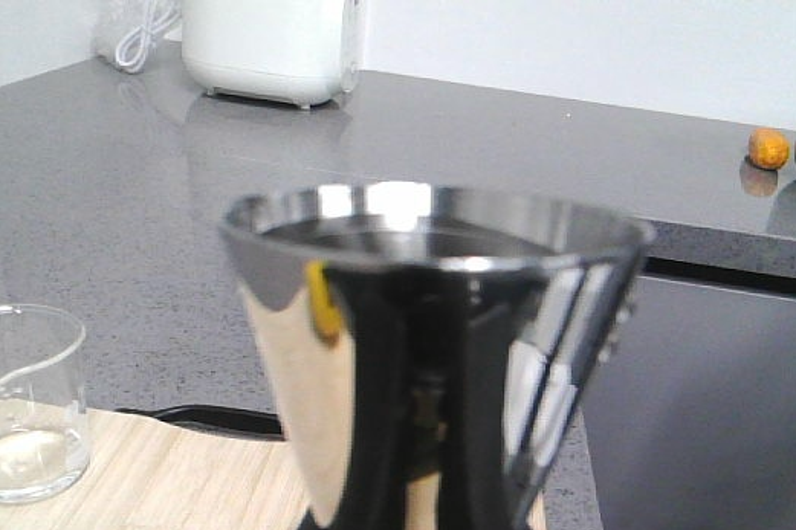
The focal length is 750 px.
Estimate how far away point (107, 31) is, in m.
1.020
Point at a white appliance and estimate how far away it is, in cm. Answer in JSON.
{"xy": [289, 52], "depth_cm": 89.5}
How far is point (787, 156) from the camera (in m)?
0.978
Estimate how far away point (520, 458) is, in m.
0.075
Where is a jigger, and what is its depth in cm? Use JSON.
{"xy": [433, 321], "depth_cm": 6.3}
